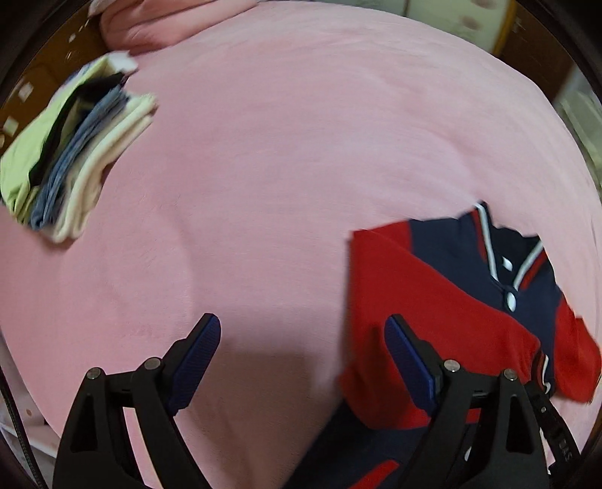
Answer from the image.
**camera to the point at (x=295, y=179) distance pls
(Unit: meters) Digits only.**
0.208

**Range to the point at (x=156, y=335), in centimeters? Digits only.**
16.4

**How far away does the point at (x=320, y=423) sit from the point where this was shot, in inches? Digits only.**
5.7

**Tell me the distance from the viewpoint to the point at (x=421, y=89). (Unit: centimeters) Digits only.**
26.9

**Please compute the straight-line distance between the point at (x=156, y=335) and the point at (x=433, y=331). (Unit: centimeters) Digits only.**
22.9

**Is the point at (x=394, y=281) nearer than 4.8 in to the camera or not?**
no

